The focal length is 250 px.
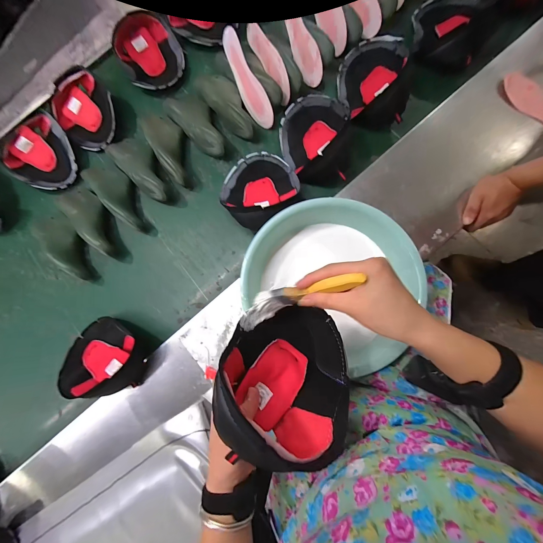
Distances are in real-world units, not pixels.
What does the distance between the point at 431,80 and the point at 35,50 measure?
1084 millimetres

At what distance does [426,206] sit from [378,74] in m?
0.338

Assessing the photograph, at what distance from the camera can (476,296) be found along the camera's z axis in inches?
44.50

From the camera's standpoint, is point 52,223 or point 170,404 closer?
point 170,404

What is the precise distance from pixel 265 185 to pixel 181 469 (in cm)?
63.7

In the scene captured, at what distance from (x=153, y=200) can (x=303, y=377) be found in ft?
1.927

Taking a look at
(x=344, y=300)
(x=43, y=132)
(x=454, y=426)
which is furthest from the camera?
(x=43, y=132)

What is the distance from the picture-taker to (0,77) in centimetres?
68.0

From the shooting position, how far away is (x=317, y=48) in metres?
0.590

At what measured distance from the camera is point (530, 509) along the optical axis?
0.519 ft

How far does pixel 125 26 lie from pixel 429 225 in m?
0.914

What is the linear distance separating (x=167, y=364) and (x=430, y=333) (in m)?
0.523

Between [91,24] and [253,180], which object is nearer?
[253,180]

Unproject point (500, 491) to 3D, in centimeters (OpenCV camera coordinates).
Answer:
(16.0, 15.4, 17.3)

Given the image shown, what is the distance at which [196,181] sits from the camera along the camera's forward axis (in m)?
0.647

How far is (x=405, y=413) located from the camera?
342 mm

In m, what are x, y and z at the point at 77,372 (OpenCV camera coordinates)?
(-0.424, 0.220, 0.540)

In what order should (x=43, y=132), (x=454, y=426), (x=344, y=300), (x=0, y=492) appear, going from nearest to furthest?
1. (x=344, y=300)
2. (x=454, y=426)
3. (x=0, y=492)
4. (x=43, y=132)

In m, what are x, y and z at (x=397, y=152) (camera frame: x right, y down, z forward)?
(0.289, -0.273, 0.569)

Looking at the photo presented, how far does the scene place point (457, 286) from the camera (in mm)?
1176

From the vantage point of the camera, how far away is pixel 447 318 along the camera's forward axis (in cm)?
44.8

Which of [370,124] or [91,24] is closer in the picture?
[370,124]

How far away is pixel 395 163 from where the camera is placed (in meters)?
0.568
